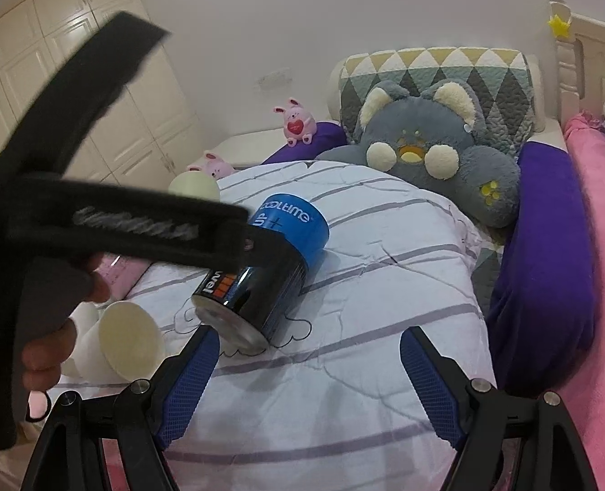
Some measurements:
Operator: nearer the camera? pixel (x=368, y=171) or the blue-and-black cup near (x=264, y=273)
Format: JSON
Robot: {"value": "blue-and-black cup near (x=264, y=273)"}
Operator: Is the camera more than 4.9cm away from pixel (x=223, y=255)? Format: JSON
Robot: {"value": true}
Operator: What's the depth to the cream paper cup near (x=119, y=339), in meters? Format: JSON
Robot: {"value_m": 0.184}
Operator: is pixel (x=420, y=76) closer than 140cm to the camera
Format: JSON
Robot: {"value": true}
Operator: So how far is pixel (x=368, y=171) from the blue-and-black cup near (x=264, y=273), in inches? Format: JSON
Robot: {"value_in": 8.6}
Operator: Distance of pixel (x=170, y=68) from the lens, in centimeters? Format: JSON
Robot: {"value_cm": 164.4}
